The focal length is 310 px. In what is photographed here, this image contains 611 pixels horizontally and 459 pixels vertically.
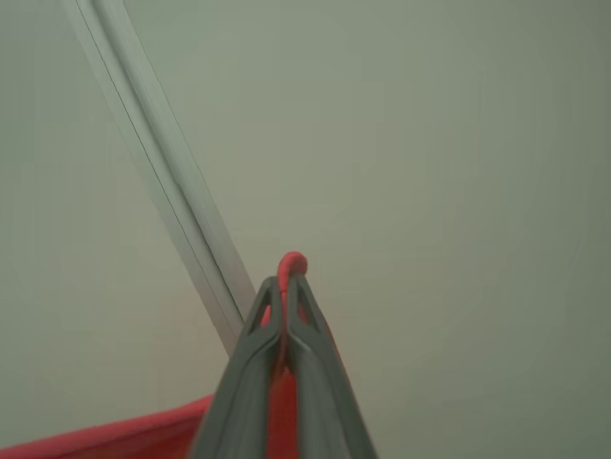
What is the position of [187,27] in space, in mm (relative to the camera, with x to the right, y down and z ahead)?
(-139, -236, 372)

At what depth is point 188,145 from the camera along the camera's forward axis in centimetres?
38.9

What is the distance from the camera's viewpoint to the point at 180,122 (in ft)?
1.265

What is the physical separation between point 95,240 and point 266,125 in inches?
10.78

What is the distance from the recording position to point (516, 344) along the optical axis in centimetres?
38.2

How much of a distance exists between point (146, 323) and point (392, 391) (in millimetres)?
336

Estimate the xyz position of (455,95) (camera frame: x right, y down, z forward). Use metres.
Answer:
(0.165, -0.148, 0.375)

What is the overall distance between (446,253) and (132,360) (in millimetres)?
435

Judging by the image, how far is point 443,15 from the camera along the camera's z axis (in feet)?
1.216

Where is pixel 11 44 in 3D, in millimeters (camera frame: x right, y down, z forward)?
(-385, -245, 383)

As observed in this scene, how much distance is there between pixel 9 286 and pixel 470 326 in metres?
0.628

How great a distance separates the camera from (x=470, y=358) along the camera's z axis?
1.264ft

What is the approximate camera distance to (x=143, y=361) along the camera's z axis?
40.5cm

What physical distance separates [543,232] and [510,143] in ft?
0.355

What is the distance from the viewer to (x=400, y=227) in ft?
1.258

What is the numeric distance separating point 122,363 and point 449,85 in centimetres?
54.4

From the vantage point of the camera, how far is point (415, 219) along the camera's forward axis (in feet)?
1.253

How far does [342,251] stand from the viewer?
38.7cm
